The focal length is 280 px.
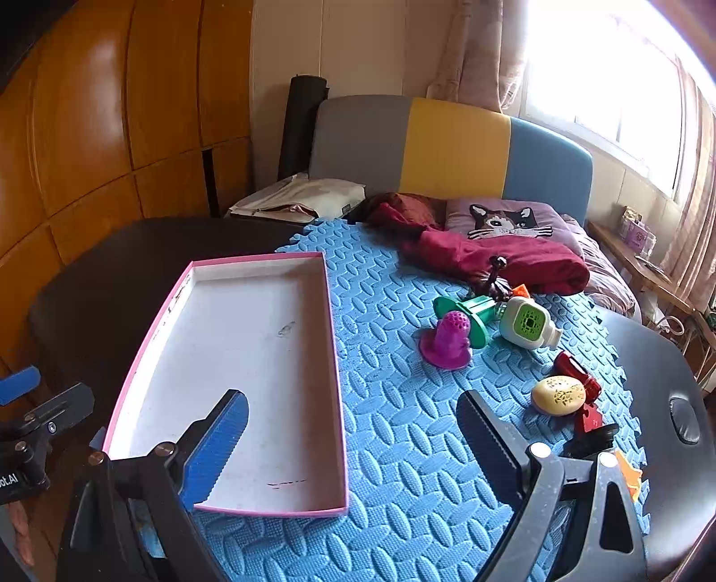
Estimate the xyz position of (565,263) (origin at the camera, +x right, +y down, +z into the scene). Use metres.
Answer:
(0.326, -0.075, 0.322)

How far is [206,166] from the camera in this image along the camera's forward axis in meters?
1.021

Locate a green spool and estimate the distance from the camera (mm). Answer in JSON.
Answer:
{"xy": [470, 313], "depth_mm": 261}

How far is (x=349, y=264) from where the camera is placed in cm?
39.7

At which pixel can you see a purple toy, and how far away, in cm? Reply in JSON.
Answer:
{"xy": [447, 342], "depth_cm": 25.2}

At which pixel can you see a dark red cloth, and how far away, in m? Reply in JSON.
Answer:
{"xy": [492, 259], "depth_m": 0.306}

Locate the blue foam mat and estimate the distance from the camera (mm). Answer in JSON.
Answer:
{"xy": [402, 447], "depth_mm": 193}

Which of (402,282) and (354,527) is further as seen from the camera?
(402,282)

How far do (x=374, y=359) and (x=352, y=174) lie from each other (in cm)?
91.4

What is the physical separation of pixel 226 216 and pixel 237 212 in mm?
56

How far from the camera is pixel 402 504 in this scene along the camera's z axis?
0.157 metres

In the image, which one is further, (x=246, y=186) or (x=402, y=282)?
(x=246, y=186)

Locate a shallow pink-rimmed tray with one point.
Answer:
[330, 360]

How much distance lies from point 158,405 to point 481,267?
43.6cm

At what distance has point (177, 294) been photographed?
291 millimetres

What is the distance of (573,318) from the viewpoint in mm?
333

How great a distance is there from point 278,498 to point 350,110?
1.166 metres

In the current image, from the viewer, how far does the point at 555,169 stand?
69.9 centimetres

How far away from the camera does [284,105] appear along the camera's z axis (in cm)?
110.0

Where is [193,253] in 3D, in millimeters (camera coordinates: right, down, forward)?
(-308, -115, 461)

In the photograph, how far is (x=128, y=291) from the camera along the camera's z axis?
0.367 metres

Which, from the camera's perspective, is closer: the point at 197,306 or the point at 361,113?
the point at 197,306
